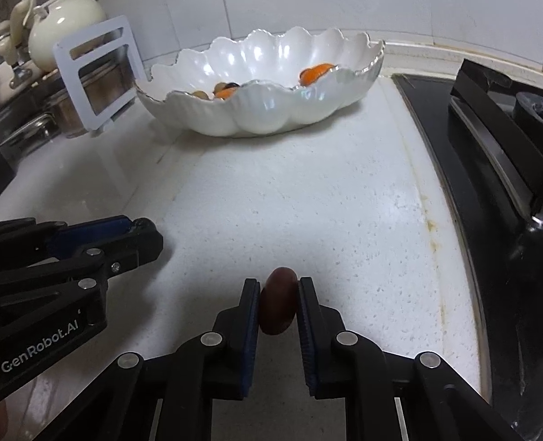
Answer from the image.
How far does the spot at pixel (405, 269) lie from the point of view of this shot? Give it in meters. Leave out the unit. 0.140
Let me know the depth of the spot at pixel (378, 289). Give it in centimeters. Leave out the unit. 13.5
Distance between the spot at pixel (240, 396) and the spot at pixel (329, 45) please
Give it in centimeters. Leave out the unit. 40.6
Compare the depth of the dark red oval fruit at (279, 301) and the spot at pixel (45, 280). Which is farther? dark red oval fruit at (279, 301)
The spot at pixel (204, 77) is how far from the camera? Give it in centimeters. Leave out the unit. 34.5
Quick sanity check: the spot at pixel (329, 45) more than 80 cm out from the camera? no
